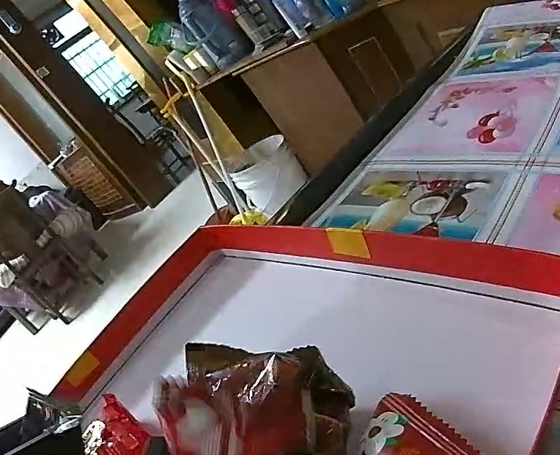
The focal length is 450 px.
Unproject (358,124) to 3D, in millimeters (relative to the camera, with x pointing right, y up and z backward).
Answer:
(271, 362, -1523)

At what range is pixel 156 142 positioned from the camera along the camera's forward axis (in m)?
3.965

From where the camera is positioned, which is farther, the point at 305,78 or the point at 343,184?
the point at 305,78

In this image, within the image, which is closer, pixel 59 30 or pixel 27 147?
pixel 59 30

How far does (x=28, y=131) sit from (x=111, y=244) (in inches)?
77.11

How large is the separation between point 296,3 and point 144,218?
8.795 feet

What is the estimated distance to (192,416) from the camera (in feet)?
0.344

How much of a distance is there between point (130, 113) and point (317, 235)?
4.136 m

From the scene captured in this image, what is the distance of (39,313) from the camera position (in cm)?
313.1

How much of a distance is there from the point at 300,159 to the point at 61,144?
12.012ft

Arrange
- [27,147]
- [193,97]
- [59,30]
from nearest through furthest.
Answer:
1. [193,97]
2. [59,30]
3. [27,147]

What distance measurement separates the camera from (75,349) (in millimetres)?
2385

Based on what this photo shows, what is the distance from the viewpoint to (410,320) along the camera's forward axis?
7.71 inches

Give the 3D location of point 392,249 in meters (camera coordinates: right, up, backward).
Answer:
(0.055, -0.009, -0.216)

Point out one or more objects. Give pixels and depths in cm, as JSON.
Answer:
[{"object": "blurred red packet", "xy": [226, 439], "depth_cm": 10.2}]

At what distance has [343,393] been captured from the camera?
0.152m

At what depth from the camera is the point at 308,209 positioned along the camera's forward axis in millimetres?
357

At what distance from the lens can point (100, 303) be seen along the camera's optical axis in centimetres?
270.7
